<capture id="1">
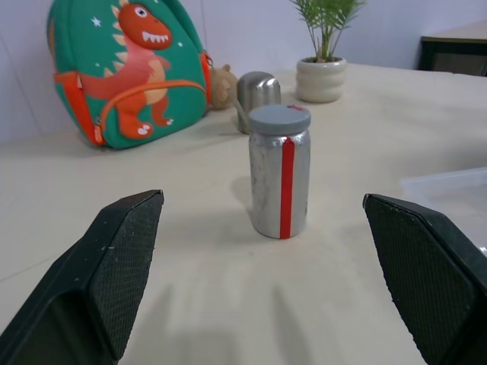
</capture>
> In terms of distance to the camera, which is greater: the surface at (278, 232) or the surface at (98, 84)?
That would be the surface at (98, 84).
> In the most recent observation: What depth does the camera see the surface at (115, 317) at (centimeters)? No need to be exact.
Maybe 7cm.
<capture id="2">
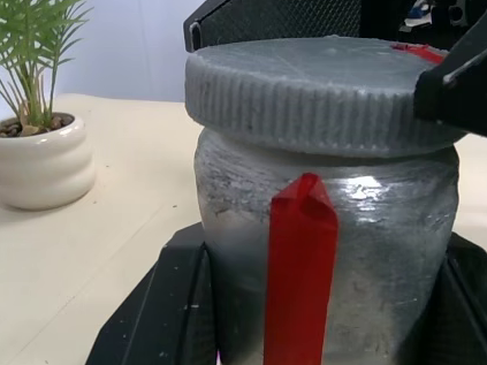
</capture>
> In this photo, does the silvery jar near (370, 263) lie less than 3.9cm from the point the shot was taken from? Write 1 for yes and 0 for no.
0
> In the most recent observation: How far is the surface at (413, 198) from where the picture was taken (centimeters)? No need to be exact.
6cm.
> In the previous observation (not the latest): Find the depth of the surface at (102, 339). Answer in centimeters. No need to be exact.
Close to 6cm.
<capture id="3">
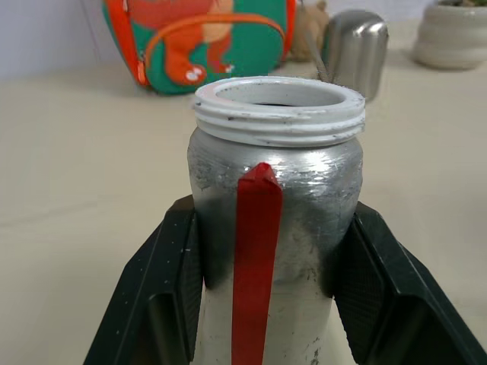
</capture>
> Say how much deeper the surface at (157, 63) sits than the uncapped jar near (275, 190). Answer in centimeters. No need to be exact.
About 34cm further away.
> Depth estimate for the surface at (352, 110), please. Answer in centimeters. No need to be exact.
6cm, roughly.
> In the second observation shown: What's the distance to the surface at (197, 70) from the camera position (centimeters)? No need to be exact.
7cm from the camera.
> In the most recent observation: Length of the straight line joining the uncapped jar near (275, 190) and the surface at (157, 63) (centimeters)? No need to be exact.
Straight line: 39cm.
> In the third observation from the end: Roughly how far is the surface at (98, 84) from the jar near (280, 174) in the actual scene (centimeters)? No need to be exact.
Looks like 37cm.
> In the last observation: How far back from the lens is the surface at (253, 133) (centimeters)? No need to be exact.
6cm.
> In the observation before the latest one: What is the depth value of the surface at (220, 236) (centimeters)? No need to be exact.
7cm, roughly.
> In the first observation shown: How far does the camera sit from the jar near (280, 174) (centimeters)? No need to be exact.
24cm or so.
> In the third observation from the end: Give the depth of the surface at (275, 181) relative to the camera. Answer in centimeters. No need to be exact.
That's 24cm.
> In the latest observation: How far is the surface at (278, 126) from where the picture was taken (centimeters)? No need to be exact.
Somewhere near 6cm.
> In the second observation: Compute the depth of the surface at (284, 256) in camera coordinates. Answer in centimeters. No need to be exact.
Depth: 6cm.
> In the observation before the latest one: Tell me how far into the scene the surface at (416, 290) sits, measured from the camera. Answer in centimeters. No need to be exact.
It's about 7cm away.
